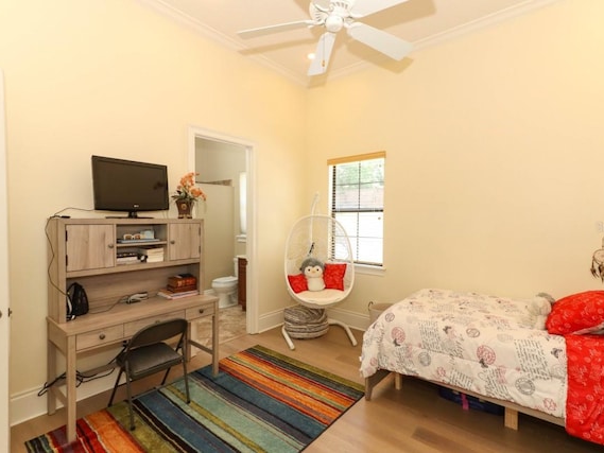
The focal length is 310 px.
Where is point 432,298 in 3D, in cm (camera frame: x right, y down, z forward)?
(115, 64, 273)

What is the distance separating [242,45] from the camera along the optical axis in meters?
3.36

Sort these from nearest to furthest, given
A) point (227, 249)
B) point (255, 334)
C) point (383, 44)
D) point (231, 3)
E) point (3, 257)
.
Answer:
point (3, 257), point (383, 44), point (231, 3), point (255, 334), point (227, 249)

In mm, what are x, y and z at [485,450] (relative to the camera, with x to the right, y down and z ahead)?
(1109, 1350, 1863)

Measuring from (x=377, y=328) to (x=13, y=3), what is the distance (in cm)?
334

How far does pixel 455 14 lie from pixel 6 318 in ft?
13.1

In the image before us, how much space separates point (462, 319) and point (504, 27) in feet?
8.61

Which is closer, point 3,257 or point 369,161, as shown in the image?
point 3,257

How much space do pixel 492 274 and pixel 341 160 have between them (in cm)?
210

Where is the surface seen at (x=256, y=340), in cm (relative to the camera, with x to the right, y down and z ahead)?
(-51, 129, 358)

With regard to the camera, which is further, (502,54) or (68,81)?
(502,54)

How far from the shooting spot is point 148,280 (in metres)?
2.76

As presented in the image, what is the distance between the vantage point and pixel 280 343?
348 cm

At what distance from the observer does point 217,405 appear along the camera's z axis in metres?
2.35

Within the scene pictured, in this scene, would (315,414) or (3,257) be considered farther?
(315,414)

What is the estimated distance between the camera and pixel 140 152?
271 centimetres

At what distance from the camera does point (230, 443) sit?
1964mm

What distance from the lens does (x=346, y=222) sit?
405 cm

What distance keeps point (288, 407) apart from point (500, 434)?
4.66ft

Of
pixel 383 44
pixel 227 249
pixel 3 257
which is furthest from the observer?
pixel 227 249

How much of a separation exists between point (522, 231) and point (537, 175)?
1.64 feet

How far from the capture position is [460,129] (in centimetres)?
306

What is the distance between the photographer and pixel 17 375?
2.18m
